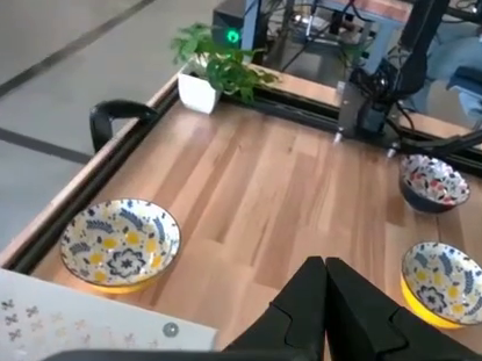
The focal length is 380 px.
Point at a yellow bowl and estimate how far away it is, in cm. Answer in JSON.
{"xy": [121, 239], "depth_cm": 44.8}
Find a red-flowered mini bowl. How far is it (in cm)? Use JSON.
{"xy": [433, 185], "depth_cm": 65.3}
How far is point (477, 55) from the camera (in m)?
2.003
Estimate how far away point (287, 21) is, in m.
2.561
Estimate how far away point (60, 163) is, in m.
1.603
